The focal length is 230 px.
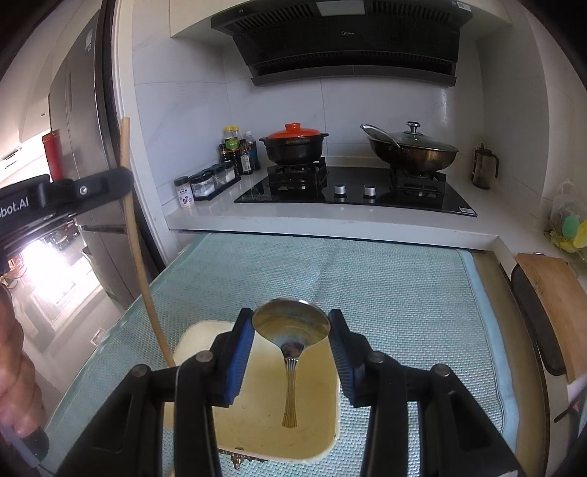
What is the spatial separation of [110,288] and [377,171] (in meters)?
2.036

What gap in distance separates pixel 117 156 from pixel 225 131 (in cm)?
56.1

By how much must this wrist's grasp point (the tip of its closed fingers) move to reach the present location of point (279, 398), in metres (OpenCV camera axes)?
(-0.015, 0.152, 0.121)

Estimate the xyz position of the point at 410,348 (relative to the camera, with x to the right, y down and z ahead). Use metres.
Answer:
(0.184, 0.144, 0.288)

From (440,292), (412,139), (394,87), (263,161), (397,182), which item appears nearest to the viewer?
(440,292)

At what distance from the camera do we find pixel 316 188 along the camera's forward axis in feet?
2.334

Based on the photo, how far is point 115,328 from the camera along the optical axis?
36.9 cm

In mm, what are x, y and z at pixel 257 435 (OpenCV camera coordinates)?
(-40, 225, 210)

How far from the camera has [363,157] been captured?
0.930m

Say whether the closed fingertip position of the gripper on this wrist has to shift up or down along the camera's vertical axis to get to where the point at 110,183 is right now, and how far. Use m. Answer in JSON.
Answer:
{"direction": "up", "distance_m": 0.078}

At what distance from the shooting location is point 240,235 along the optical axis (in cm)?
62.6

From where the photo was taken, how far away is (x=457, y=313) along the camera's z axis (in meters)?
0.316

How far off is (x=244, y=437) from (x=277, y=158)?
779 millimetres

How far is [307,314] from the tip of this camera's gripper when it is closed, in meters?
0.027

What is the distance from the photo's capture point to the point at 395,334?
31.3 centimetres

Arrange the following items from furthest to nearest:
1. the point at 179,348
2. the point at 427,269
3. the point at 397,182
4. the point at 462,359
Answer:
the point at 397,182 > the point at 427,269 > the point at 462,359 > the point at 179,348

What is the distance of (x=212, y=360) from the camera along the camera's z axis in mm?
73

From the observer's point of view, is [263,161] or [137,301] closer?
[137,301]

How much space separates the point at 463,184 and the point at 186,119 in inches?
45.66

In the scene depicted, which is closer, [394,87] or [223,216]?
[223,216]

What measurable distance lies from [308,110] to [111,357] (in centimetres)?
112.1

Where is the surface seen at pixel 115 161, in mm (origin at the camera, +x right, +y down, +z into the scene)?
(-586, -310, 539)

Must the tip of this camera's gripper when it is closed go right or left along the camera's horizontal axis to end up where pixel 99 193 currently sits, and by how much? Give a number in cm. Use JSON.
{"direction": "left", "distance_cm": 11.1}

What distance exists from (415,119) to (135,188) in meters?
1.130

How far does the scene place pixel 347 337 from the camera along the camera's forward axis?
8.9cm

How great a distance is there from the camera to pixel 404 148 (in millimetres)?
521

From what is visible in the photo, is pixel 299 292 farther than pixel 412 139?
No
